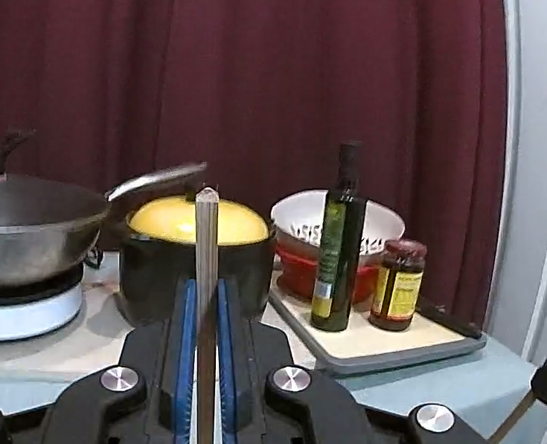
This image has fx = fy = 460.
What is the distance between the camera and the spot at (532,224) in centimetres? Round it. Use a full sentence.
The spot at (532,224) has a depth from the camera of 100 centimeters.
What is the distance between the camera and the spot at (16,159) in centimetres? Round it. Use a full sentence.
The spot at (16,159) has a depth from the camera of 79 centimeters.
What is the distance between the camera and the spot at (286,323) in centimetres? Round it. Use a full sentence.
The spot at (286,323) has a depth from the camera of 68 centimeters.
What is the distance between the camera and the spot at (111,358) in centimetres? Round it. Use a full sentence.
The spot at (111,358) has a depth from the camera of 52 centimeters.
